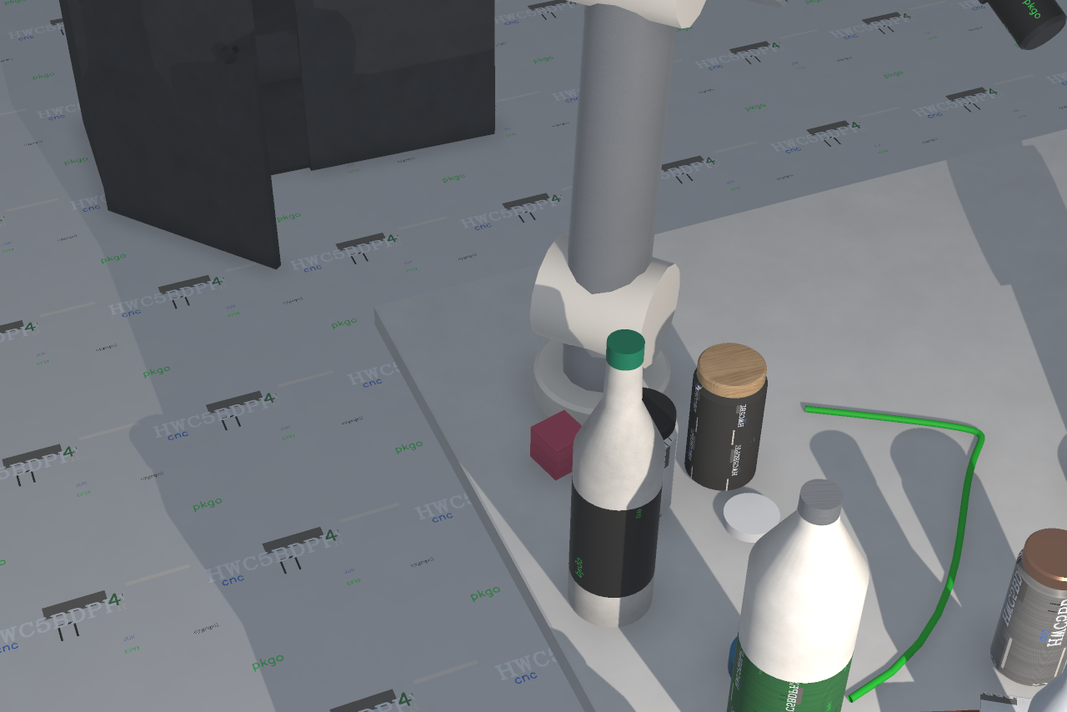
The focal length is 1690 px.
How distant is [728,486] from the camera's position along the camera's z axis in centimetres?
160.1

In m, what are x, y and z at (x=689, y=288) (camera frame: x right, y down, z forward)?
(0.170, -0.073, 1.840)

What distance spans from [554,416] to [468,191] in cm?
149.6

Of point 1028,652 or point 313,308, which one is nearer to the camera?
point 1028,652

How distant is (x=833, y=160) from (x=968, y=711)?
6.306 feet

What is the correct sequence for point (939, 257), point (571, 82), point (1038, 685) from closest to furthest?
point (1038, 685) → point (939, 257) → point (571, 82)

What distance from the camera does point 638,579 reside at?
145.3cm

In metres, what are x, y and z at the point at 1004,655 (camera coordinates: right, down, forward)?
(0.400, 0.254, 1.433)

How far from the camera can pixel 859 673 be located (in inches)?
57.18

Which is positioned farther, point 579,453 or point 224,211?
point 224,211

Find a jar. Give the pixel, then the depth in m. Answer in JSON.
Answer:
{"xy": [726, 416], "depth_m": 1.541}

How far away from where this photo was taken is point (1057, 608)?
136.9cm

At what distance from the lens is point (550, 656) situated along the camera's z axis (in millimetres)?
2281

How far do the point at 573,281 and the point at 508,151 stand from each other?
1611mm

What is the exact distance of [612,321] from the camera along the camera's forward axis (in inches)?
62.29

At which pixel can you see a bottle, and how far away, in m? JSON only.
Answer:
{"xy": [800, 610], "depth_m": 1.201}

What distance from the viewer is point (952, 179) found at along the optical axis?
199.8cm

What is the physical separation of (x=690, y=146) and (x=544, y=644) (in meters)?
1.225

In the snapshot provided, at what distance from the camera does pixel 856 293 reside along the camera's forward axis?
1838mm
